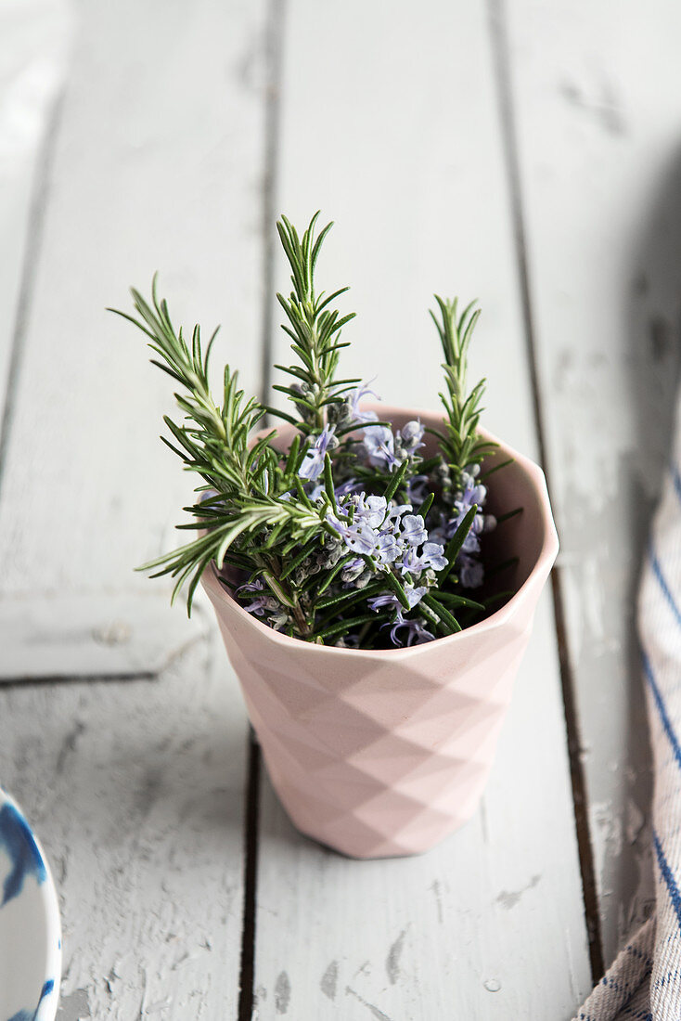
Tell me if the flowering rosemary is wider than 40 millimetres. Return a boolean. true
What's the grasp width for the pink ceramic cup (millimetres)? 85
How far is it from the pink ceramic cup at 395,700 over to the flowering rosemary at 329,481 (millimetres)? 54
